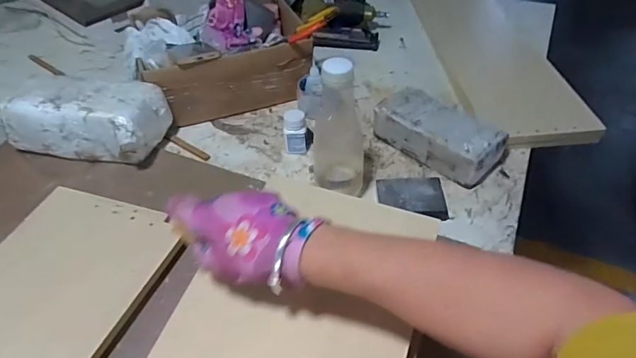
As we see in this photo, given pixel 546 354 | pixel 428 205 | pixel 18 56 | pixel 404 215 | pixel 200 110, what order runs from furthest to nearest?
pixel 18 56
pixel 200 110
pixel 428 205
pixel 404 215
pixel 546 354

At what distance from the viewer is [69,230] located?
59.2 centimetres

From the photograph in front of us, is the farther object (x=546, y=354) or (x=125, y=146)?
(x=125, y=146)

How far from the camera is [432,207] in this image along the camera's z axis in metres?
0.649

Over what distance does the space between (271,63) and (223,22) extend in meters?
0.187

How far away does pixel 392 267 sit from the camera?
31.6cm

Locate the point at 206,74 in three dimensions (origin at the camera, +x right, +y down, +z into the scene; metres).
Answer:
(-0.200, -0.188, 0.773)

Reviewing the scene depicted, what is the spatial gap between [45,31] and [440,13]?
1.028 meters

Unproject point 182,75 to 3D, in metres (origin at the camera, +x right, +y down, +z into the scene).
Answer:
(-0.241, -0.185, 0.766)

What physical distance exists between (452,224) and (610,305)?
38.8 centimetres

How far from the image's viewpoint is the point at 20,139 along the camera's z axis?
73.7 cm

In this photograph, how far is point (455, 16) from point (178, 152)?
2.700 feet

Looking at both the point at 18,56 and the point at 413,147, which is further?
the point at 18,56

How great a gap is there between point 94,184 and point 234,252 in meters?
0.470

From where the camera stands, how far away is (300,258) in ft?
1.083

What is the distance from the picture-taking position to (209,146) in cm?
78.9

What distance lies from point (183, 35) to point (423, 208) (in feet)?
2.055

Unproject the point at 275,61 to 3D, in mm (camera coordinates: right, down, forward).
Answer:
(-80, -220, 806)

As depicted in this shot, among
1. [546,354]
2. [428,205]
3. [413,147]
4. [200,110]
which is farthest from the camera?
[200,110]

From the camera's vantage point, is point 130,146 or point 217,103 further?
point 217,103

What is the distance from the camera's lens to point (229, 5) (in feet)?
2.977

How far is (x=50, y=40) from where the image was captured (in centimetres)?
106.9

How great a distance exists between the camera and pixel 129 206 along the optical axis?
0.639 meters
